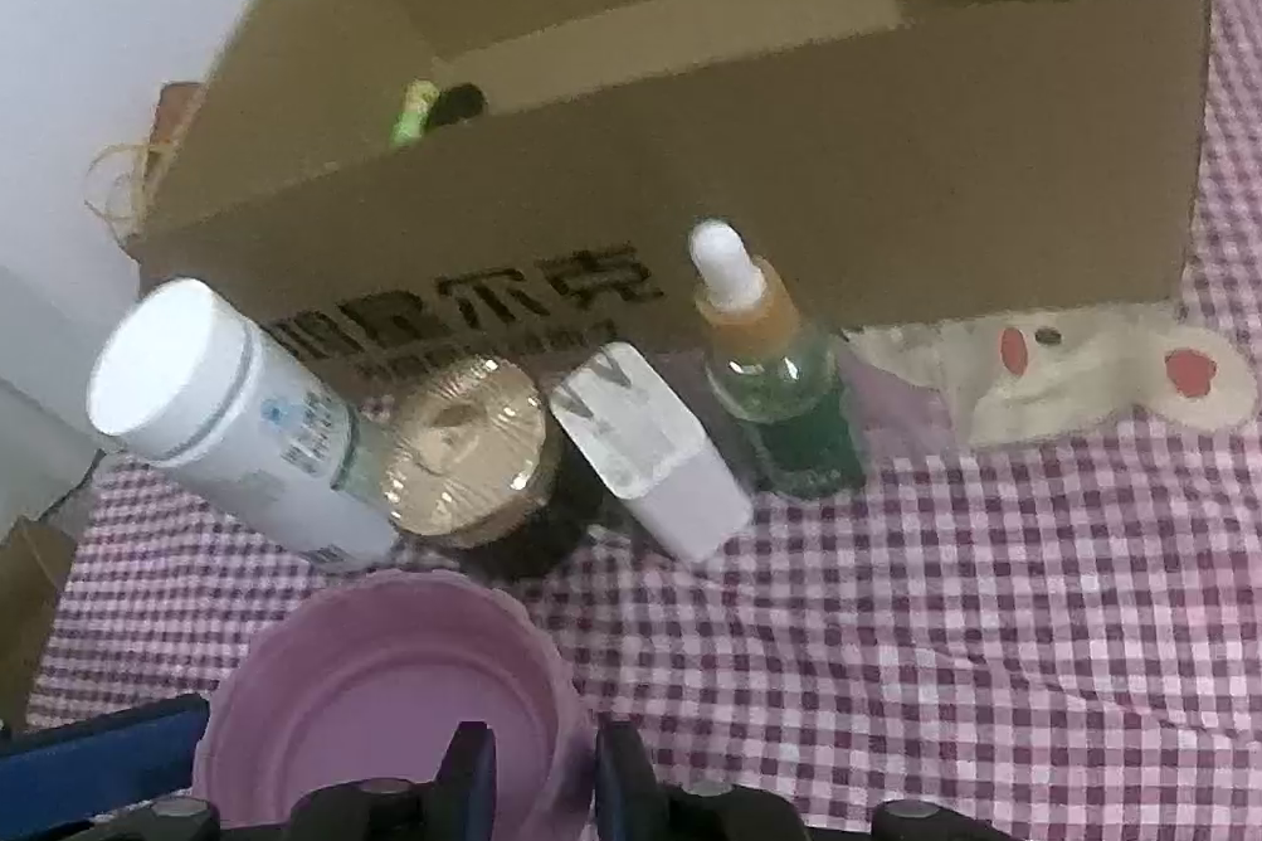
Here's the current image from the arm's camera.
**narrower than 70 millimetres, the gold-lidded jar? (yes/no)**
yes

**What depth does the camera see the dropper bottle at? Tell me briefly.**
The camera is 203 millimetres from the dropper bottle.

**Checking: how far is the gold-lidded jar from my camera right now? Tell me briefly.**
Maybe 253 millimetres.

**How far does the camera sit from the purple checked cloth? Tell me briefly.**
Approximately 176 millimetres.

